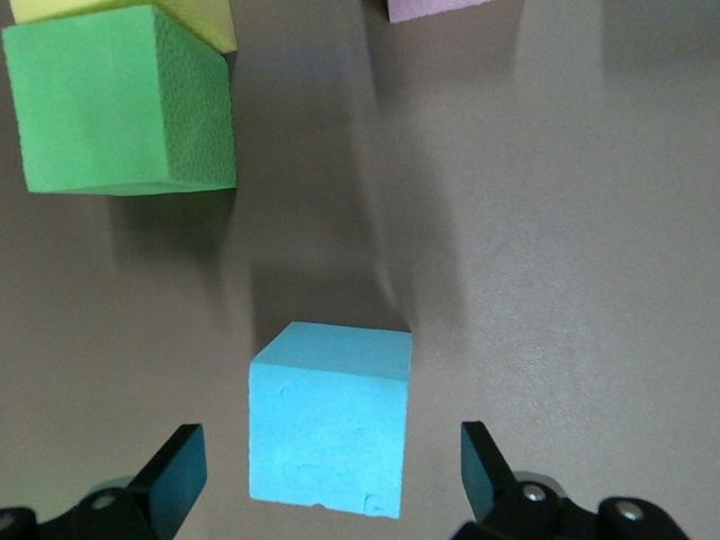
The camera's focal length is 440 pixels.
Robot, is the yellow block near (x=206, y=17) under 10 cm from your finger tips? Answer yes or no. No.
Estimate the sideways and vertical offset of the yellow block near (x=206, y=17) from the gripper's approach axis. 5.4 cm to the left, 16.2 cm up.
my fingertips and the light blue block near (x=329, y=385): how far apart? Roughly 1.7 cm.
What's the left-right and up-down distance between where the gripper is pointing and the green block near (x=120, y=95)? 7.5 cm to the left, 12.3 cm up.
